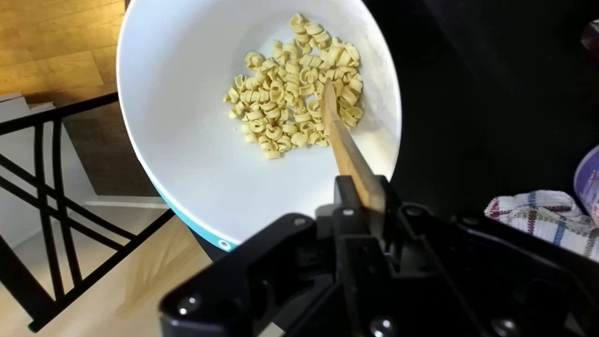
I want to know how far the checked cloth at column 538, row 217 is from point column 73, row 94.
1958 mm

Check whether the distance from the camera to the checked cloth at column 538, row 217 exceeds 200 mm. True or false?
true

Depth comparison between point column 41, row 186 and point column 62, row 82: which is farther?
point column 62, row 82

Based on this photo, what's the distance between point column 360, row 82 and point column 179, row 307?
359 mm

Checking: how far is point column 41, row 186 from point column 62, row 82?
1091 mm

Need depth of point column 360, row 82 from the camera.
402 mm

Find which of point column 179, row 307 and point column 270, row 213 lies farther from the camera.
point column 270, row 213

Quick one: point column 73, row 94 nearer the lens than point column 190, row 84? True or false?
false

